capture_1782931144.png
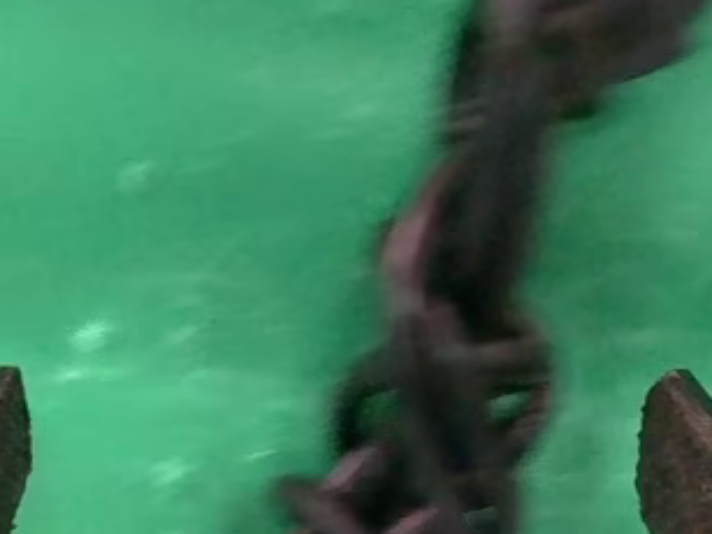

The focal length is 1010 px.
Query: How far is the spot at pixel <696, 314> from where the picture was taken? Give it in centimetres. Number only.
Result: 19.1
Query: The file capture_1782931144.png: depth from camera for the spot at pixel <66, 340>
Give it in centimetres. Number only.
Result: 18.7
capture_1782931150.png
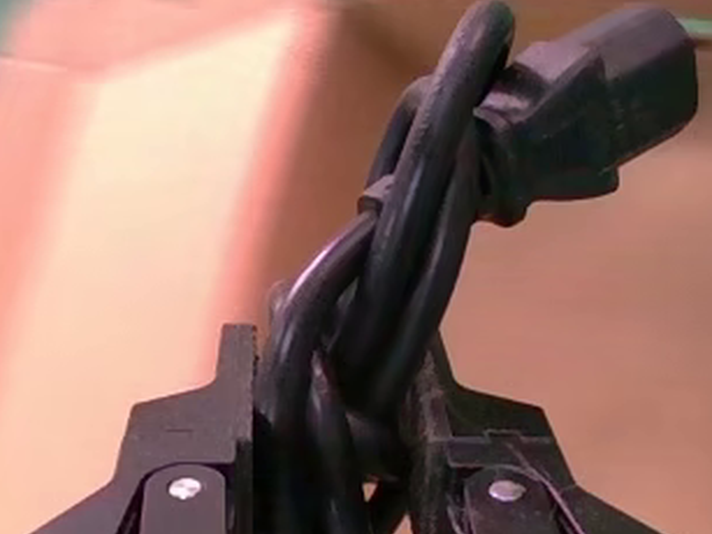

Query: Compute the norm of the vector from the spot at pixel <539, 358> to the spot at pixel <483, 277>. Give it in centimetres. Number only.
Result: 3.0
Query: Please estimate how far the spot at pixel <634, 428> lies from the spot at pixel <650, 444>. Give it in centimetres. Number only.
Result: 0.6
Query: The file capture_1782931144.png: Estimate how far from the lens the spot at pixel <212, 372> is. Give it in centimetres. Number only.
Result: 18.9
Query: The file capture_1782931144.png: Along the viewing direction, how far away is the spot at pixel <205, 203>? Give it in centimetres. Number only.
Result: 18.5
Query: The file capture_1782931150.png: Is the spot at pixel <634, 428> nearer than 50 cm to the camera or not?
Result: yes
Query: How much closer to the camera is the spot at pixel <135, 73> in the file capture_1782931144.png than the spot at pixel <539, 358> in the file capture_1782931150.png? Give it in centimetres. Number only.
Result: 10.4
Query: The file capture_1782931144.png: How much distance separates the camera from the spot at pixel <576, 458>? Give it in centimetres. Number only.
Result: 19.5
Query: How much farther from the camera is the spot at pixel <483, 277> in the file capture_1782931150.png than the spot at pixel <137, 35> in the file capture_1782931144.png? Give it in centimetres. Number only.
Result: 12.0
